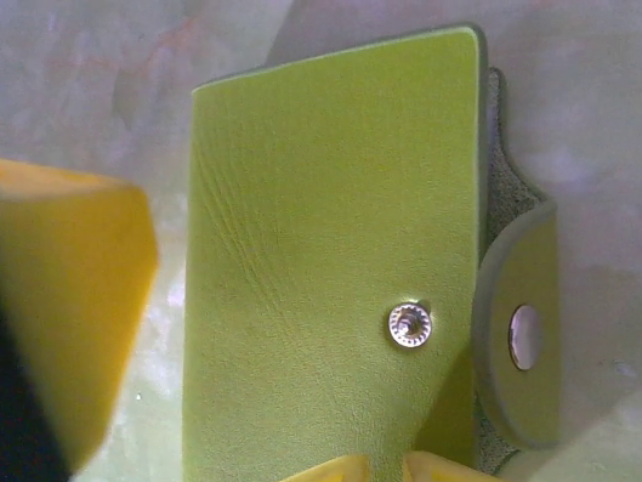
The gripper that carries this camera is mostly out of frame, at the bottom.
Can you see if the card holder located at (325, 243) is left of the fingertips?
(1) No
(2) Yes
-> (2) Yes
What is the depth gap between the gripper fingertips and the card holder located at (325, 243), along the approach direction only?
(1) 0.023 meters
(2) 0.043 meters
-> (1) 0.023 meters
